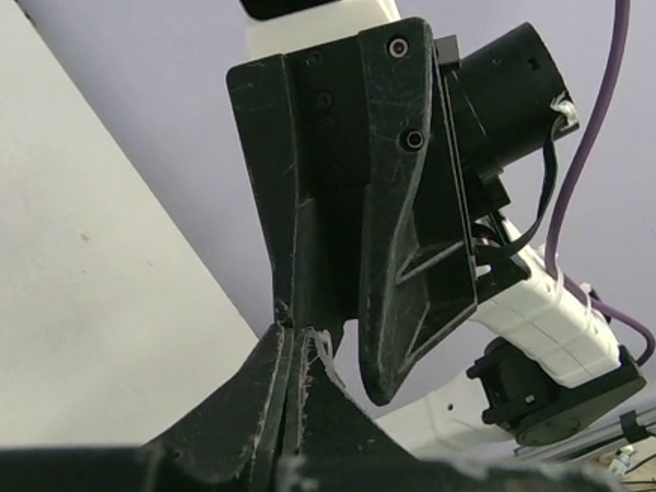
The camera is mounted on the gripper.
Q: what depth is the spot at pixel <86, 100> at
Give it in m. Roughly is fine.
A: Its depth is about 0.92 metres.
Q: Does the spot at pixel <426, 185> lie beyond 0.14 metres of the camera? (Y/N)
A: Y
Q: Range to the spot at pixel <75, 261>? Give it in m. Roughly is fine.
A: About 0.68 metres from the camera.
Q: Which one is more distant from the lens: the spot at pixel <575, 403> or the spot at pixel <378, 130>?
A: My answer is the spot at pixel <575, 403>.
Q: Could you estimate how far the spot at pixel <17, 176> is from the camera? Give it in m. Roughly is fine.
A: It's 0.68 metres away.
